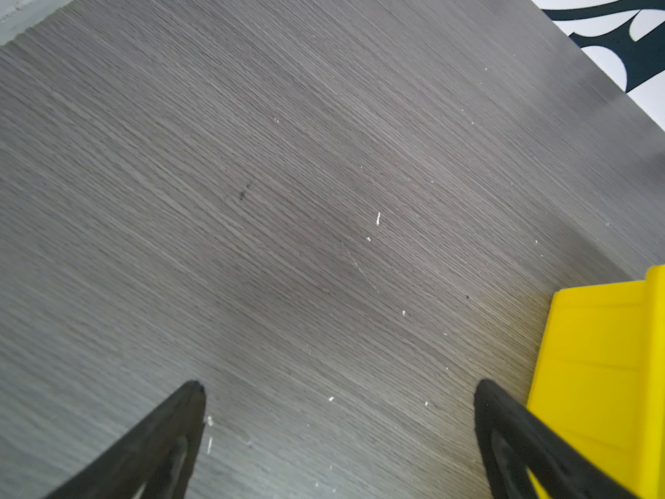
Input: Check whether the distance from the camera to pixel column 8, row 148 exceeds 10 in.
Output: no
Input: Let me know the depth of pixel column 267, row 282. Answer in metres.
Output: approx. 0.174 m
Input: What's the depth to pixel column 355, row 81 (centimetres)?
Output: approx. 23.2 cm
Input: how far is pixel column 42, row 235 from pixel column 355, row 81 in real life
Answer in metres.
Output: approx. 0.230 m
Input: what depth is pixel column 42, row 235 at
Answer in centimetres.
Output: approx. 14.3 cm
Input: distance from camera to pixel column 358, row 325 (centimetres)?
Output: approx. 18.7 cm
